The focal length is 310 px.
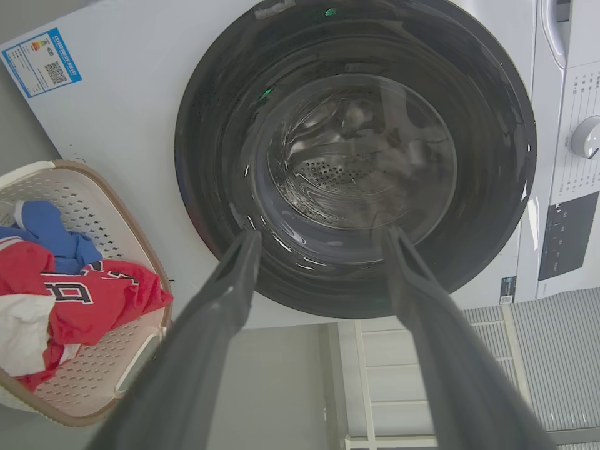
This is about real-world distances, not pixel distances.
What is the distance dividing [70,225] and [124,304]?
0.479ft

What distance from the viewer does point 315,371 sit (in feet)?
5.395

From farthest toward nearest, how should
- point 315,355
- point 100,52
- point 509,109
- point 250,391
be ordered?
point 315,355
point 250,391
point 100,52
point 509,109

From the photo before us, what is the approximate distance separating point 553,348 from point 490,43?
1677 mm

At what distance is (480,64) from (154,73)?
1.372 feet

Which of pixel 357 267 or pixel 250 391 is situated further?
pixel 250 391

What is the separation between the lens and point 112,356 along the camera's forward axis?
19.42 inches

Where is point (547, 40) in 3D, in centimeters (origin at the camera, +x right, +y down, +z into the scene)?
(29.8, -22.4, 32.4)

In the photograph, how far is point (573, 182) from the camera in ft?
1.366

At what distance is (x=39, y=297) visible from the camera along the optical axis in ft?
1.248

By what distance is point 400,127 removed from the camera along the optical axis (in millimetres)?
427

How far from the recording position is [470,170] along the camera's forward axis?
1.314ft

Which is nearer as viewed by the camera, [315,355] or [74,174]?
[74,174]

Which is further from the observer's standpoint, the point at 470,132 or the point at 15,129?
the point at 15,129

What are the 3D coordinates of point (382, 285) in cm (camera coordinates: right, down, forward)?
(14.0, 10.4, 51.4)

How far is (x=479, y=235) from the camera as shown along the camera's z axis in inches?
16.97

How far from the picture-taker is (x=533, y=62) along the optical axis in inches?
13.28

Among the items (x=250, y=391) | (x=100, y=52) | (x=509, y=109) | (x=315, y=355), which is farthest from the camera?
(x=315, y=355)

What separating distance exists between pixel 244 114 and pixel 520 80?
1.138ft

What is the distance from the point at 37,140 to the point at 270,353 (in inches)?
38.60

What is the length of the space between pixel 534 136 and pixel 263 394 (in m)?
1.117

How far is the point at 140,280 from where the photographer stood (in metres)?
0.516

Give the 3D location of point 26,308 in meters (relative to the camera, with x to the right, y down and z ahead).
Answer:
(-0.308, 0.094, 0.367)
